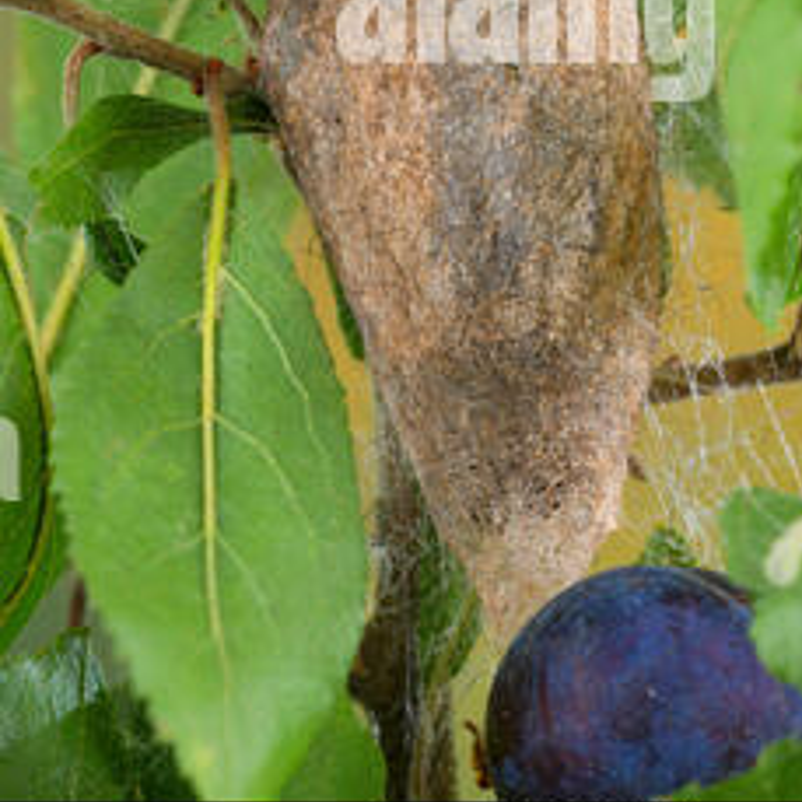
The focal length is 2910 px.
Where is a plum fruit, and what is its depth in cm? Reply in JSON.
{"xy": [635, 691], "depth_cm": 11.7}
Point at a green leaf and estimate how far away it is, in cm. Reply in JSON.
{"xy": [253, 527], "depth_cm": 12.2}
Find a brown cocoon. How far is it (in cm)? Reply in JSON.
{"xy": [467, 162], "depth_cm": 13.6}
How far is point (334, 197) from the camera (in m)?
0.139
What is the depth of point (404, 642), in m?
0.145
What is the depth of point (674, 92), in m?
0.148
